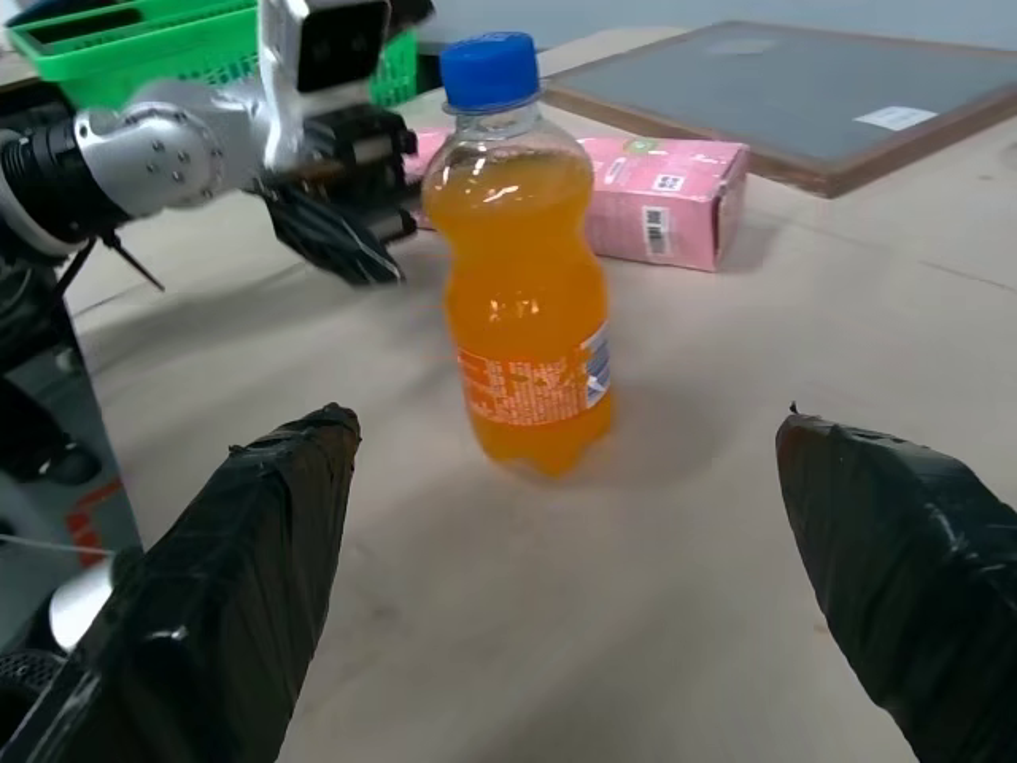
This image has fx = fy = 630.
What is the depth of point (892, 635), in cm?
7.1
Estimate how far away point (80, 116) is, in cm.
30.7
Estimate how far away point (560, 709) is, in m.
0.175
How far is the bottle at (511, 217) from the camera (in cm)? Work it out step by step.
Physical size ≈ 15.2 cm
Edge pixels: (489, 33), (542, 472)
Size in pixels = √((542 - 489)² + (472 - 33)²) = 442 px
Distance from the camera = focal length × physical size / size in pixels = 630 × 15.2 / 442 = 21.7 cm
